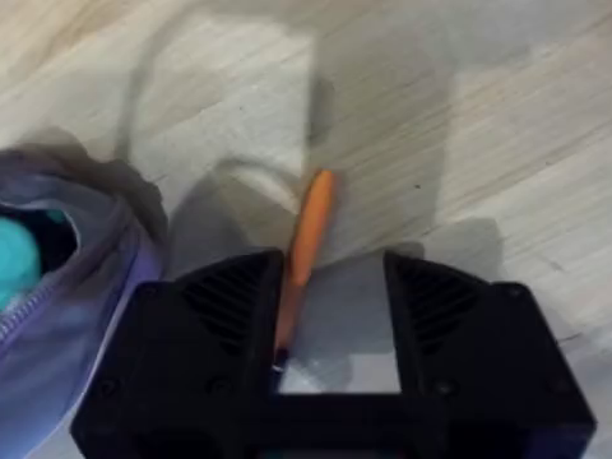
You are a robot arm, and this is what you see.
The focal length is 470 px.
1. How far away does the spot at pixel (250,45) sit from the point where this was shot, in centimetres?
roughly 18.8 cm
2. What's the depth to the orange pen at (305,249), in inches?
roughly 8.2 in
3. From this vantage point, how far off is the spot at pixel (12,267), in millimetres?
roughly 178 mm
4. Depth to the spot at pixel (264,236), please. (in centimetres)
roughly 21.0 cm
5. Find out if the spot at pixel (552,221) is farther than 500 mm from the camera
nope
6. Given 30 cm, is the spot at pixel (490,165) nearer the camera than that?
yep
